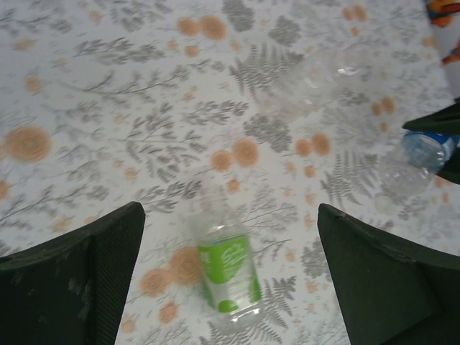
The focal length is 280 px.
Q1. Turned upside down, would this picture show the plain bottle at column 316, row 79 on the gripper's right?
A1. No.

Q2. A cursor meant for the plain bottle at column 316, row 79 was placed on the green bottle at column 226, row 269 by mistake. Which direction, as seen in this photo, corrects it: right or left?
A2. Right.

